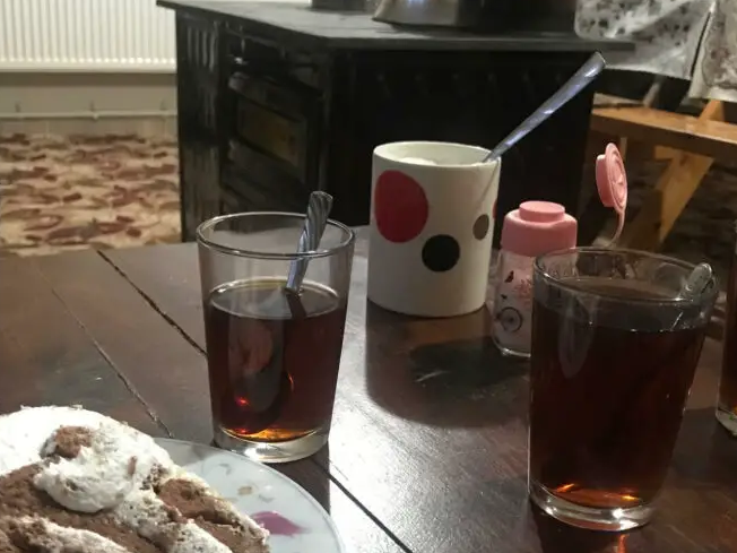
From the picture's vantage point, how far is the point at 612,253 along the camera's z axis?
0.58 metres

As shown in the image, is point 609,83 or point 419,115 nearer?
point 419,115

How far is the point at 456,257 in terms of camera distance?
781mm

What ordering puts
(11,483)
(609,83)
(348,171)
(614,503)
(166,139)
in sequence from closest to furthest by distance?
1. (11,483)
2. (614,503)
3. (348,171)
4. (609,83)
5. (166,139)

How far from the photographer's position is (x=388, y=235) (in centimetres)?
79

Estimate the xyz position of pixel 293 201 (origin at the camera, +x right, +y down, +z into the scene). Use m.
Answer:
(-0.12, -0.12, 1.56)

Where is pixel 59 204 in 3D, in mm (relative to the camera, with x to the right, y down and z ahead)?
(-877, -204, 2749)

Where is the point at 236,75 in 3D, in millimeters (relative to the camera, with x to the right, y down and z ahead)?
(-231, -352, 1713)

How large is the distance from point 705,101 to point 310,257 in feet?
8.06

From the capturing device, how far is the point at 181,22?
6.49 ft

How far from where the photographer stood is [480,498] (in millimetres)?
528

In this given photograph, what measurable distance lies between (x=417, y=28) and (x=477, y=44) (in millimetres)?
135

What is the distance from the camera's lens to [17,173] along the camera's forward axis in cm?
311

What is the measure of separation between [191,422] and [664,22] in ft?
6.67

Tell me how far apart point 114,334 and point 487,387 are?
284mm

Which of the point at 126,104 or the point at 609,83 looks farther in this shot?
the point at 126,104

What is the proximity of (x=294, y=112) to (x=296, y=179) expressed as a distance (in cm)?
10

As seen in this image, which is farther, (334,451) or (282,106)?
(282,106)

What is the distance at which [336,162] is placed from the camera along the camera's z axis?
1.40 metres

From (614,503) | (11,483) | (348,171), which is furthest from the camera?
(348,171)

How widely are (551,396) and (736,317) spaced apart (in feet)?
0.59

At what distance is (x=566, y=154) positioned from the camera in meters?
1.53

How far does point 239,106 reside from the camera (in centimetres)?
175
